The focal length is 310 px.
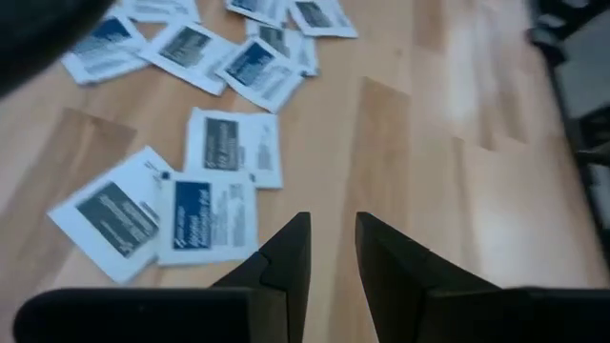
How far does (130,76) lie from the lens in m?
0.187

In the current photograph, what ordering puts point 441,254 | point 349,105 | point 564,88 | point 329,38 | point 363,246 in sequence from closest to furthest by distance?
point 363,246, point 441,254, point 349,105, point 329,38, point 564,88

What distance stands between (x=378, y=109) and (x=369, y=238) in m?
0.174

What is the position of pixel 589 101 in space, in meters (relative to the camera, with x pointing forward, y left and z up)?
(0.314, -0.291, 0.075)

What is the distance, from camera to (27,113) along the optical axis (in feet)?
0.524

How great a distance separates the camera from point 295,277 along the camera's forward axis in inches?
2.54

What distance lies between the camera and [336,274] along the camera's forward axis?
17.4 cm

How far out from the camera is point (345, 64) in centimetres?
25.4

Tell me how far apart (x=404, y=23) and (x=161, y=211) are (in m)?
0.287

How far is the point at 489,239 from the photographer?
0.221 meters

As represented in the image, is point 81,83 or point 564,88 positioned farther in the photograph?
point 564,88

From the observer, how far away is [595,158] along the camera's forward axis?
0.934 ft

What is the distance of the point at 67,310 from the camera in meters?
0.035

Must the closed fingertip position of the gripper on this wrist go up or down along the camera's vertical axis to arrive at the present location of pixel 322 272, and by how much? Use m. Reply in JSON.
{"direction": "down", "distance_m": 0.036}

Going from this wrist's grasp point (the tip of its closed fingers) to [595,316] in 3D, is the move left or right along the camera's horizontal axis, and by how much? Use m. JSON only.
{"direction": "right", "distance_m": 0.023}

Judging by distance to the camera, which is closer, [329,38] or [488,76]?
[329,38]

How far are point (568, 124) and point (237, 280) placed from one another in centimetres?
38.8

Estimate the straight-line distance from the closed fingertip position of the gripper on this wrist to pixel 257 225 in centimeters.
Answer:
7.3

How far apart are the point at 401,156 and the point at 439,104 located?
3.12 inches

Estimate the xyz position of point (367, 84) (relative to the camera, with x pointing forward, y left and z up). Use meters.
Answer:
(0.252, -0.049, 0.073)

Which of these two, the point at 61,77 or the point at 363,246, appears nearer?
the point at 363,246

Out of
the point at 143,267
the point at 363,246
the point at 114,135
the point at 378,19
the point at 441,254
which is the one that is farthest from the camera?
the point at 378,19

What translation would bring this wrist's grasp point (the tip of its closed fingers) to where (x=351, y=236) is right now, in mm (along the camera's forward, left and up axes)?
(78, -17, -19)

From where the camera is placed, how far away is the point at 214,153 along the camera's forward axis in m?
0.181

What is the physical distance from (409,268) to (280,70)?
0.191m

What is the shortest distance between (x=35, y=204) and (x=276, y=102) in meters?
0.142

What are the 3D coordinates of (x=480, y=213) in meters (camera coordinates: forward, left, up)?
(0.229, -0.130, -0.030)
